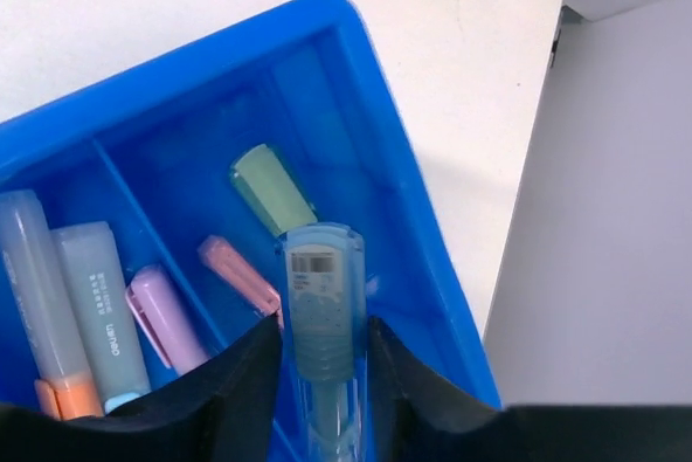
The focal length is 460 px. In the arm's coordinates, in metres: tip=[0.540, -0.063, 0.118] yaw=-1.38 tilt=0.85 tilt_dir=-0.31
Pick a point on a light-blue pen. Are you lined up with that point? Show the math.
Light-blue pen: pixel (322, 289)
Where the gripper would land if it went straight down: (321, 326)
Error right in the picture ≈ -0.006 m
Error up in the picture ≈ 0.015 m
Picture right, in the arm's axes = (cos(yaw), sin(yaw)) = (cos(-1.38), sin(-1.38)) = (0.190, -0.982)
Picture up, in the arm's axes = (-sin(yaw), cos(yaw)) = (0.982, 0.190)
Move = error right * picture right + error up * picture up = -0.006 * (0.190, -0.982) + 0.015 * (0.982, 0.190) = (0.014, 0.009) m
New position = tip + move = (0.540, -0.063) + (0.014, 0.009) = (0.554, -0.054) m
Length of the move = sqrt(0.014^2 + 0.009^2) = 0.017 m
Lined up (within 0.02 m)? 0.017 < 0.02, so yes
